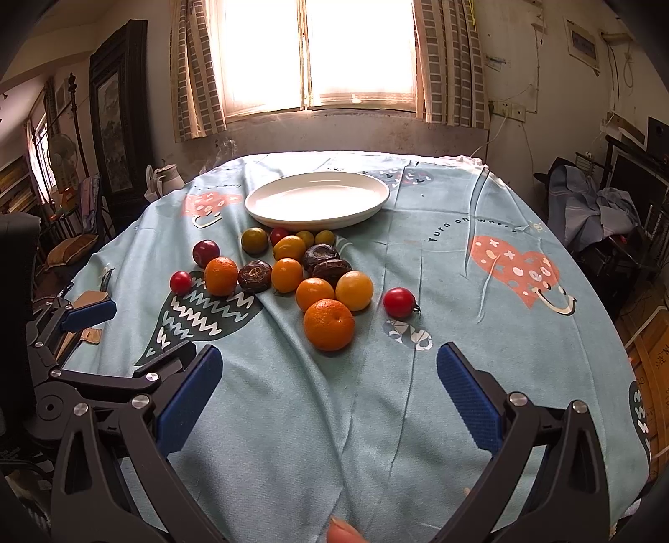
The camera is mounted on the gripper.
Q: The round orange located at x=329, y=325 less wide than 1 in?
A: no
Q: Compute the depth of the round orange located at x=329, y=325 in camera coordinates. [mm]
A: 207 mm
